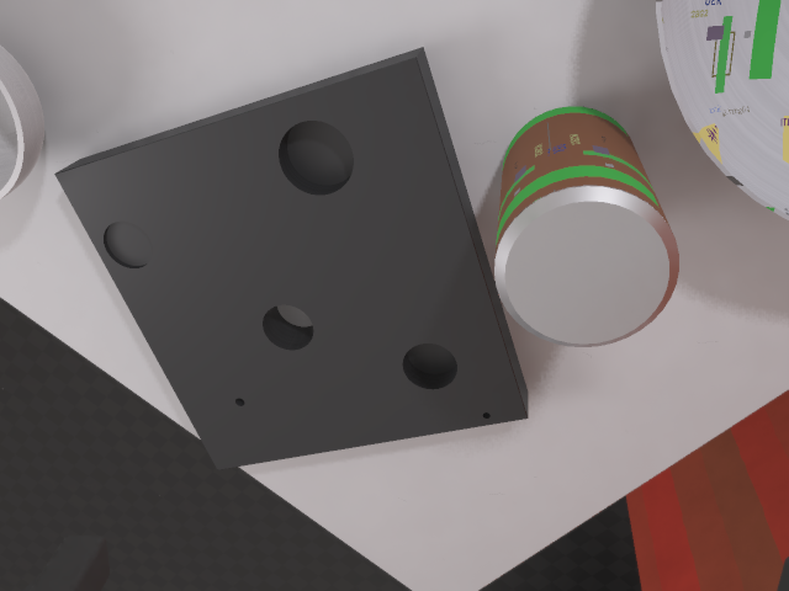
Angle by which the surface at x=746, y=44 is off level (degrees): 38
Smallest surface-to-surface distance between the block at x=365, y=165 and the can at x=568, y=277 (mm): 20
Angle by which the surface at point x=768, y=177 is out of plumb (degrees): 31
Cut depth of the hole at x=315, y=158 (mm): 15
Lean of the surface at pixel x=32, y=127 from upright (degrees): 6
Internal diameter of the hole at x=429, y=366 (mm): 31
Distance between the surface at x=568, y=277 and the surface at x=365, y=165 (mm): 134
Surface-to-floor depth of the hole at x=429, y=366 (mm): 16
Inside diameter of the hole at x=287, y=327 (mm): 30
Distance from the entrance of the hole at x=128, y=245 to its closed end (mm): 3
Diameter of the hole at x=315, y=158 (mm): 38
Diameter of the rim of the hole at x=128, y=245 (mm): 29
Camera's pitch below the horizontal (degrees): 60
